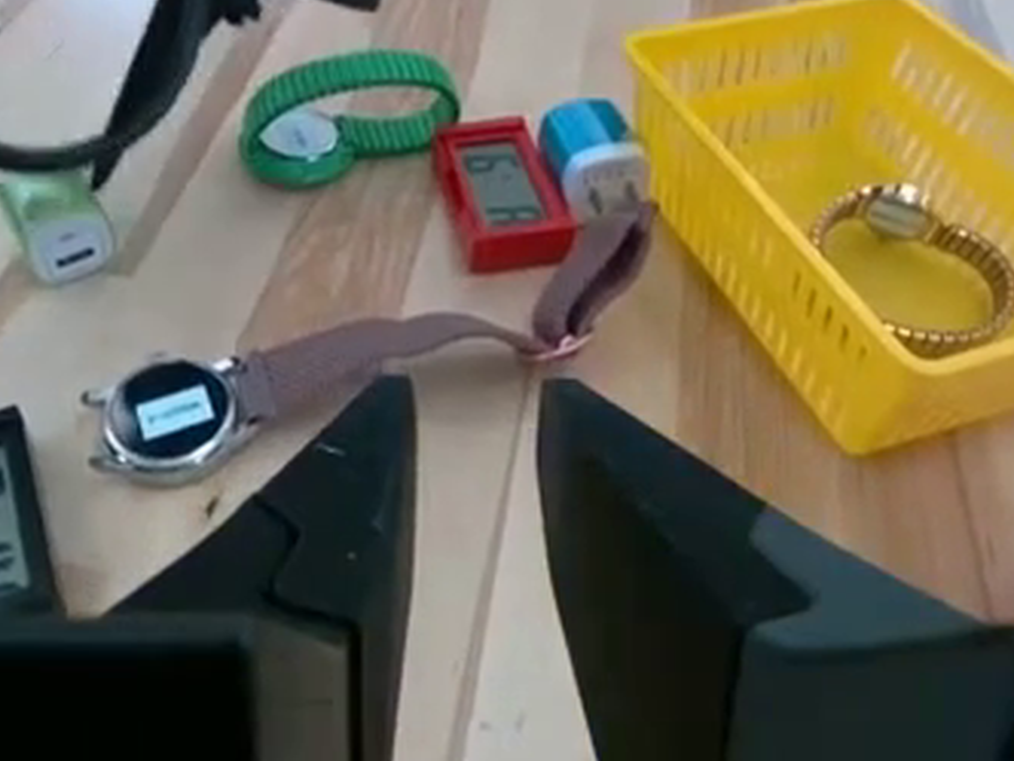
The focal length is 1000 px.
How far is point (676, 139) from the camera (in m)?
0.312
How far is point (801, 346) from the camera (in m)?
0.279
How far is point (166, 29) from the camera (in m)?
0.292
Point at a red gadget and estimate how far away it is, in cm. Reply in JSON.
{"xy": [499, 194], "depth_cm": 34.2}
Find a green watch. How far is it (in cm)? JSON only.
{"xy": [303, 142], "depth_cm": 36.2}
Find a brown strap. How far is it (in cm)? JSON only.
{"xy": [331, 362], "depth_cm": 28.5}
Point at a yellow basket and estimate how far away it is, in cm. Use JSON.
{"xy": [820, 96], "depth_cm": 36.0}
